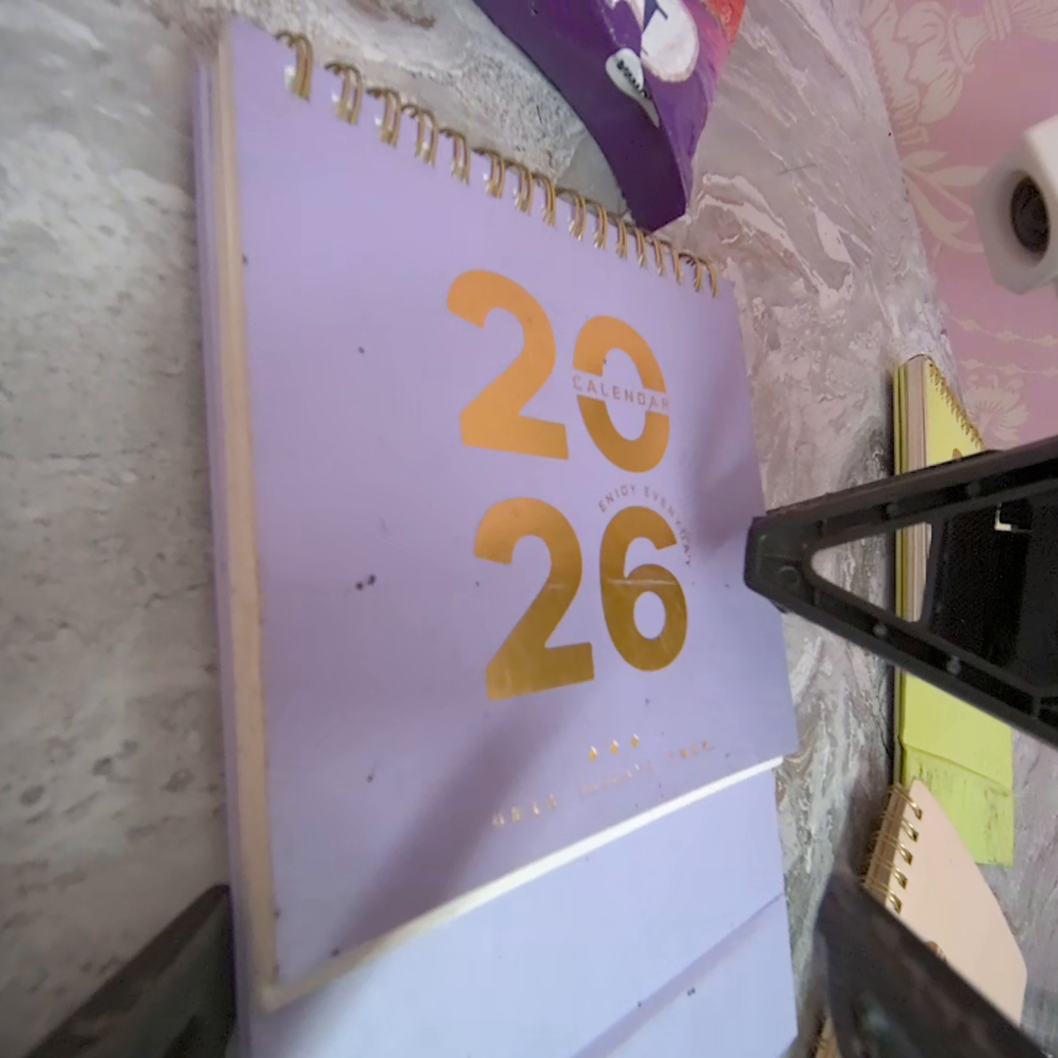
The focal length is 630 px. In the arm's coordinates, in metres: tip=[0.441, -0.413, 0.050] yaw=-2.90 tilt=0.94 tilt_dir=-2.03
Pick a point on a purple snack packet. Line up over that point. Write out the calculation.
Purple snack packet: at (631, 56)
Going straight down, the gripper lands at: (467, 881)
Error right in the picture ≈ 0.035 m
Error up in the picture ≈ 0.173 m
Picture right, in the arm's axes = (cos(yaw), sin(yaw)) = (cos(-2.90), sin(-2.90)) = (-0.971, -0.239)
Picture up, in the arm's axes = (-sin(yaw), cos(yaw)) = (0.239, -0.971)
Move = error right * picture right + error up * picture up = 0.035 * (-0.971, -0.239) + 0.173 * (0.239, -0.971) = (0.007, -0.176) m
Goal = tip + move = (0.441, -0.413) + (0.007, -0.176) = (0.448, -0.589) m
Distance to move = sqrt(0.007^2 + (-0.176)^2) = 0.176 m
Lined up to begin with (within 0.02 m)? 0.176 >= 0.02, so no
